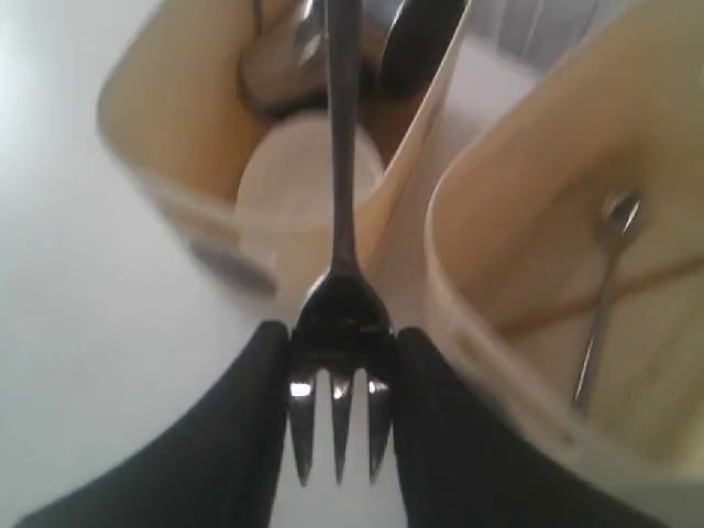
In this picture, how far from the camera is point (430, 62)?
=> 38.4 centimetres
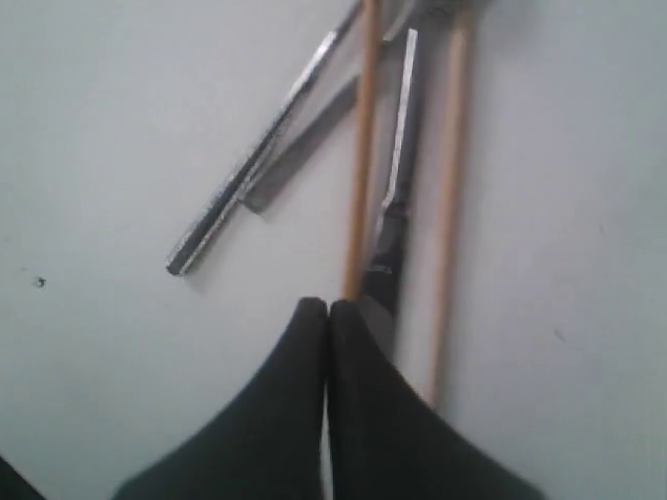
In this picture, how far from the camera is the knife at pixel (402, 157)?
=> 21.9 centimetres
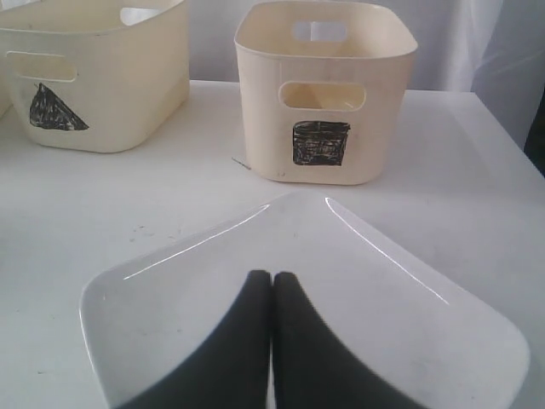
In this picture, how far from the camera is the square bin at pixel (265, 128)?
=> 41.6 centimetres
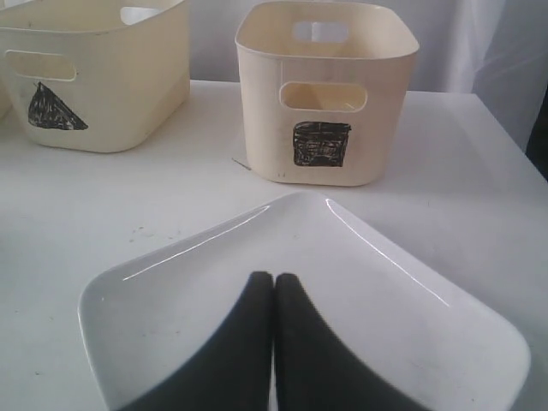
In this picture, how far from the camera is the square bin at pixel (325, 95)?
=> 57.5 centimetres
